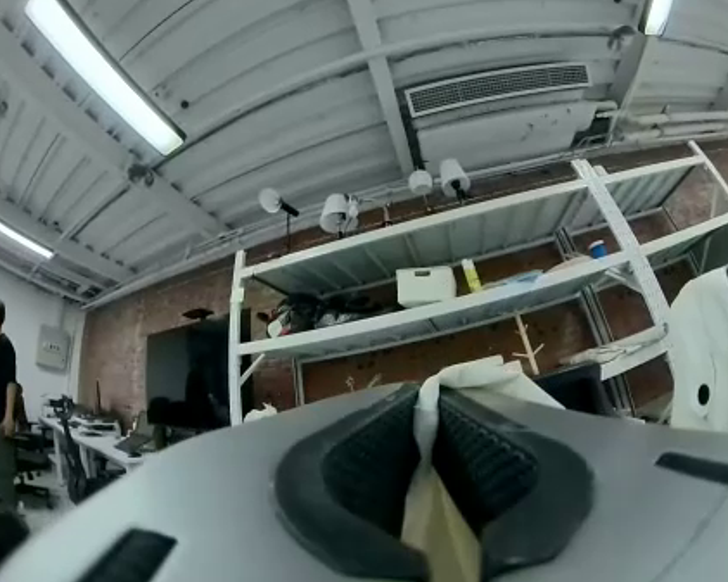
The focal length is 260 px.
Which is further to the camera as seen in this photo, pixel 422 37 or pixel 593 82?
pixel 593 82

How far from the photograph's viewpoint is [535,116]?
1.225 meters

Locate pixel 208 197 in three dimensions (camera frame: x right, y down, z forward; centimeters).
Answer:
(-144.4, -80.2, 219.4)

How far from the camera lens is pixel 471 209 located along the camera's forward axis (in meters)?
1.072

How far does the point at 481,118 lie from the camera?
130.2 cm

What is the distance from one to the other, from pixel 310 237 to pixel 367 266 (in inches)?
34.10

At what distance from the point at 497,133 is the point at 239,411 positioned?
219.7 centimetres

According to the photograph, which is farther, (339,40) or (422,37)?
(339,40)

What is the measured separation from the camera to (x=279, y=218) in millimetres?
2165

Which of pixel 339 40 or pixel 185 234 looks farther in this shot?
pixel 185 234

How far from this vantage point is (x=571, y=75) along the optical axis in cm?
95.2

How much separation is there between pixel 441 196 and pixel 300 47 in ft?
4.634

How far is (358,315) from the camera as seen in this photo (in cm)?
116.7

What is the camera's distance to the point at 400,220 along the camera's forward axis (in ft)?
6.441

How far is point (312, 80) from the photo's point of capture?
4.364 ft

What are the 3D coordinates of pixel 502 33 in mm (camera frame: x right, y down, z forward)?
(760, -1556, 975)

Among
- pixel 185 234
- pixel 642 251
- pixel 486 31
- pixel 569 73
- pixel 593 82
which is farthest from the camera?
pixel 185 234

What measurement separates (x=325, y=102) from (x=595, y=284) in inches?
82.43

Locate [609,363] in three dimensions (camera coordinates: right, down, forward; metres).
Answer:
(0.880, 0.303, 0.694)

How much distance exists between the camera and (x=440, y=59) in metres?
1.194

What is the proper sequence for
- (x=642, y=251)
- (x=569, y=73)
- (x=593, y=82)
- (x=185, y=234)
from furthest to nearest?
(x=185, y=234), (x=593, y=82), (x=569, y=73), (x=642, y=251)

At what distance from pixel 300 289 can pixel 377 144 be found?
4.041 feet

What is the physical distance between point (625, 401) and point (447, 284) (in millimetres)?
1300
